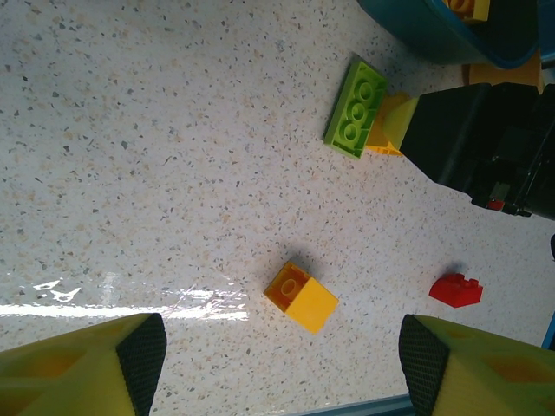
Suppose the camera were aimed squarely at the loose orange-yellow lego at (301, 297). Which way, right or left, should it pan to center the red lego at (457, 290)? right
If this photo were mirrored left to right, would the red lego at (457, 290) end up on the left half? yes
